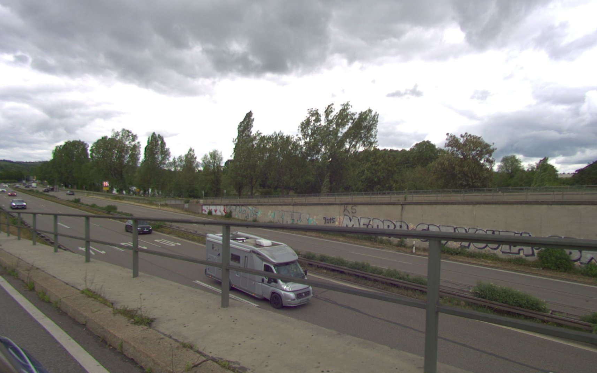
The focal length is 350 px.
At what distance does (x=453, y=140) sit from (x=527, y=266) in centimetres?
1817

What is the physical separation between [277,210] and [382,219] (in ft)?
55.9

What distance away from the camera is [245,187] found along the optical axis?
7883cm

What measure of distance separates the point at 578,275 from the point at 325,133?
132 feet

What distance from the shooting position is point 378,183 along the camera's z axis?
49.5m

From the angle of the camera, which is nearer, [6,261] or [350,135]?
[6,261]

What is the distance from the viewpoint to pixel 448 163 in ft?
132

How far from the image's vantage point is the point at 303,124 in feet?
209

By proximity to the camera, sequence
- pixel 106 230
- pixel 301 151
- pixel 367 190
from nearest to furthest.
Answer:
pixel 106 230, pixel 367 190, pixel 301 151

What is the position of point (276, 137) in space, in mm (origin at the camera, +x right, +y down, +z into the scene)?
(-3863, -8458, 61535)

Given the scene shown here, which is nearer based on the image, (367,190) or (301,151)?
(367,190)

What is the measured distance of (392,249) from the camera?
3469 centimetres

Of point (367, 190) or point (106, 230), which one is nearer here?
point (106, 230)

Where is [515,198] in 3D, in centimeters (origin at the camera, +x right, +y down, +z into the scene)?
(2183, 114, 3452)

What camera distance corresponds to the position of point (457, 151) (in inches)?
1626

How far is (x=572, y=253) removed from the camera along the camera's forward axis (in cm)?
2653

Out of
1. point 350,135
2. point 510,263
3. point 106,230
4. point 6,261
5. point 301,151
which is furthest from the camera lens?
point 301,151

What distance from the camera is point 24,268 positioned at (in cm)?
713

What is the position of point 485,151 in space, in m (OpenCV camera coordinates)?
(21.35, -3.87, 39.41)

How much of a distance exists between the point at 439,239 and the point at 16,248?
105ft

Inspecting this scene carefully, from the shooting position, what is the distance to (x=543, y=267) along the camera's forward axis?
26974 millimetres

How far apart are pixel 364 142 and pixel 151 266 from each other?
47916 millimetres

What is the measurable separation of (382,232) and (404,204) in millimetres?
3956
